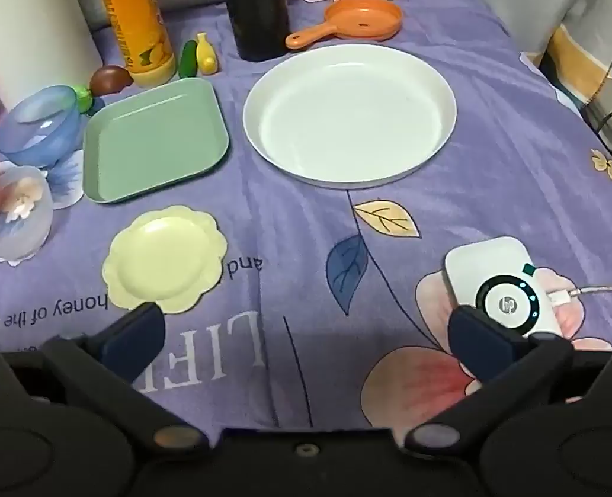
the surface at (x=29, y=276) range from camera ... 32.0 centimetres
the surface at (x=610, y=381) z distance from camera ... 6.5 centimetres
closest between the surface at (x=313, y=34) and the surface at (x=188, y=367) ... the surface at (x=188, y=367)
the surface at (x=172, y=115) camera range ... 40.9 centimetres
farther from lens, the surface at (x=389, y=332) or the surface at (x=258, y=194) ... the surface at (x=258, y=194)
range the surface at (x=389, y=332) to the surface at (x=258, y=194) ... 15.0 centimetres
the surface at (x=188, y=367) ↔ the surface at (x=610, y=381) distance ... 25.0 centimetres
